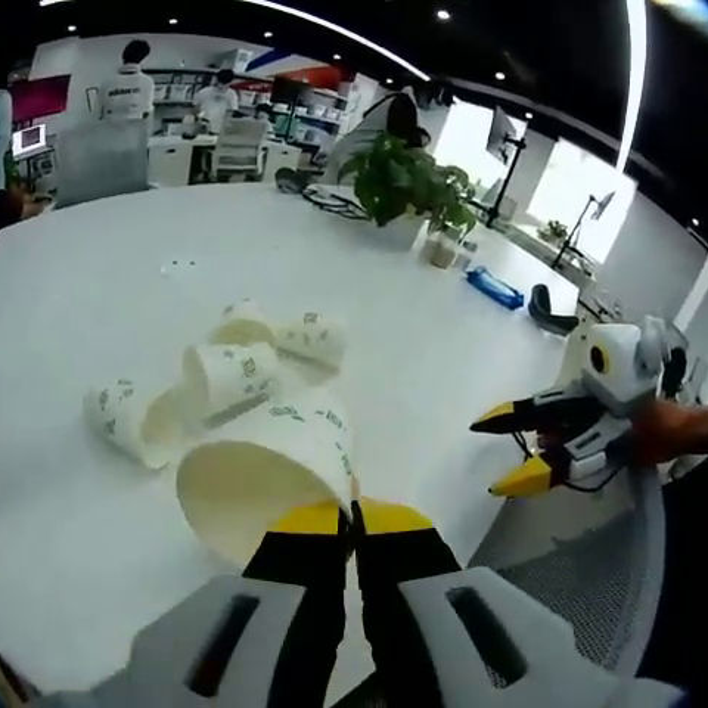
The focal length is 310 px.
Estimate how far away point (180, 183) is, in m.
2.151
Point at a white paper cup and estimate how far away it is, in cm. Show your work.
Position in the image: (316, 338)
Edge pixels: (282, 326), (345, 347)
Apparent span = sqrt((345 - 282)^2 + (347 - 326)^2) = 66 px
True span: about 7.9 cm
Distance = focal length * true span / apparent span = 310 * 7.9 / 66 = 37.1 cm
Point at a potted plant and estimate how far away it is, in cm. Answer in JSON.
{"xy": [404, 191], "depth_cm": 69.6}
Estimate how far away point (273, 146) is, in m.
2.572
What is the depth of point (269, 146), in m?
2.543
